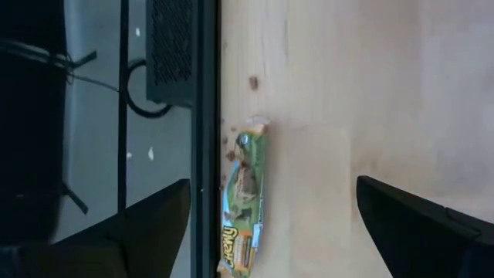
Question: Gripper-frame vertical error to the green-gold granola bar near (243, 202)? Answer in a sentence.
Answer: Offset is 54 mm down.

Question: Would the green-gold granola bar near (243, 202) remain out ahead of the end effector after it moves 90 mm forward? Return a boolean.
Answer: false

Question: Exercise: find the lateral displacement from the fingertips to the green-gold granola bar near (243, 202). Reply in plain English.
Answer: Roughly 15 mm to the left for the green-gold granola bar near (243, 202).

